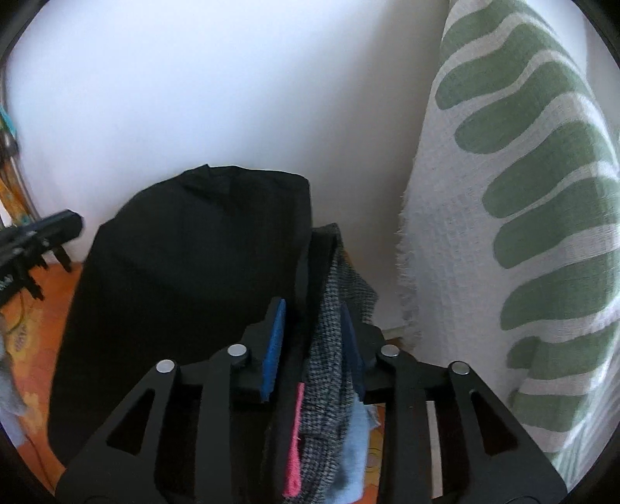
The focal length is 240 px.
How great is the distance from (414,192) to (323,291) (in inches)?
4.63

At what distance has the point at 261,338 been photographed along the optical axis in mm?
83

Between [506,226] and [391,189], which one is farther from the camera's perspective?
[391,189]

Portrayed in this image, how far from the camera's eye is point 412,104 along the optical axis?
0.199m

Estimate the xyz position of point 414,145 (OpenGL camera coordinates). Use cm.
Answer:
(11.5, 11.0, -23.2)

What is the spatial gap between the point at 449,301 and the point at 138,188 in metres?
0.321

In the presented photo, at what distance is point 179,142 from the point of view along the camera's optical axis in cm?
19.2

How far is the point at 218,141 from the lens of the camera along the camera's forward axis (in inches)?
7.90

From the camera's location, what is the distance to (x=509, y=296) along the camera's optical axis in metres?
0.115

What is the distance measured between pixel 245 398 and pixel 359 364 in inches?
1.57

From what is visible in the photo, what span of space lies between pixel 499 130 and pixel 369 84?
0.421ft

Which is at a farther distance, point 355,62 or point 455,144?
point 355,62

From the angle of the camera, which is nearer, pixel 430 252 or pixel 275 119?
pixel 430 252

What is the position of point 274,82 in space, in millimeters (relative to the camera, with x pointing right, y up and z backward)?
(-32, 142, -172)

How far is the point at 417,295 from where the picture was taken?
0.184 meters

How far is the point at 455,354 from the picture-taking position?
0.145 m

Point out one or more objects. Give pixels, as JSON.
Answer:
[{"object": "black pants", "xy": [194, 271]}]

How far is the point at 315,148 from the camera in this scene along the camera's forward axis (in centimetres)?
22.4
